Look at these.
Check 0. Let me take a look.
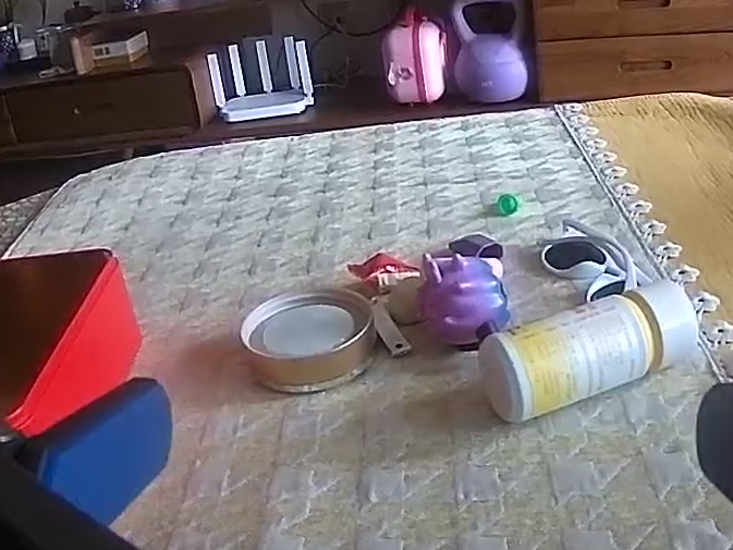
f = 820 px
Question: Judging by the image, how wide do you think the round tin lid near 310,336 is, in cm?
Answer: 7.5 cm

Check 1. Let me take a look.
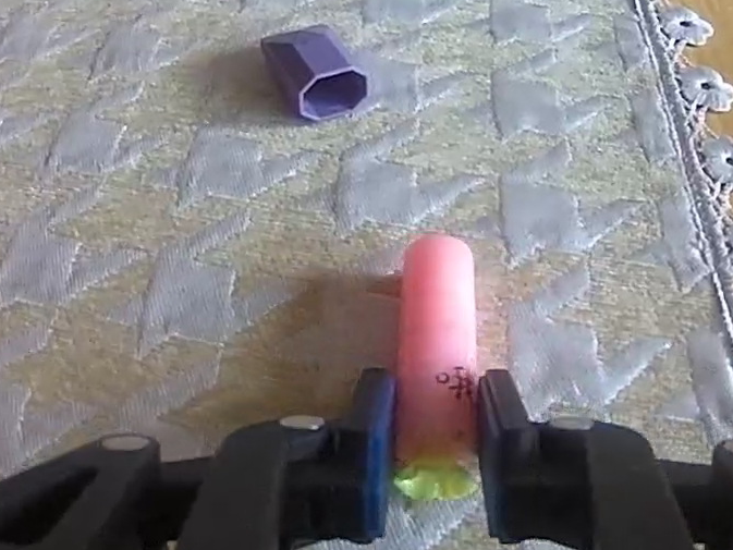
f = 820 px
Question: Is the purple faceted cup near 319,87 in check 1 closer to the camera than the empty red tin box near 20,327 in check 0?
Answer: yes

